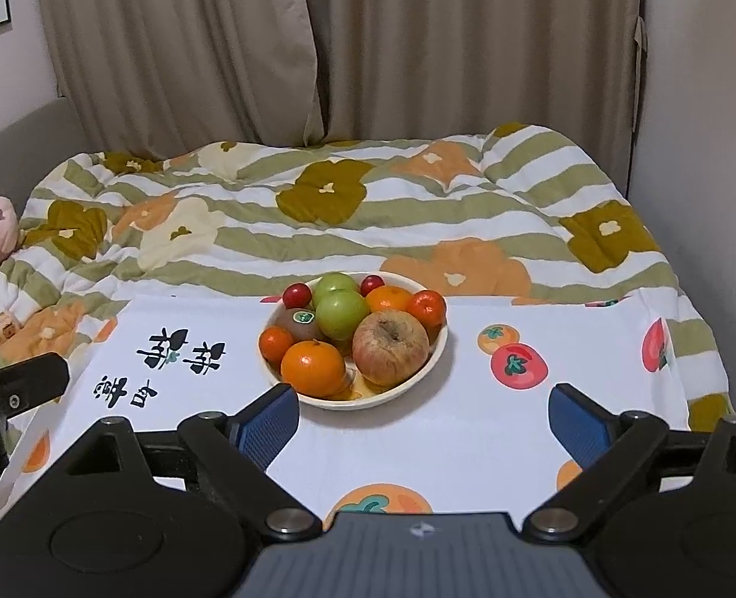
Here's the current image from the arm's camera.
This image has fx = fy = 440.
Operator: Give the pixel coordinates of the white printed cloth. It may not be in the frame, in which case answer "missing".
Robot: x=474, y=431
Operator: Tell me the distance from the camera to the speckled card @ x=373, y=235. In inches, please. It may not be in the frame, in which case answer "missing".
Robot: missing
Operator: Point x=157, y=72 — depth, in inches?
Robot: about 54.7 in
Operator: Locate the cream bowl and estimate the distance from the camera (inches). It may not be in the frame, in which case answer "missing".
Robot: x=432, y=362, 16.5 in
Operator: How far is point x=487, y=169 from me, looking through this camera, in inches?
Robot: about 47.4 in
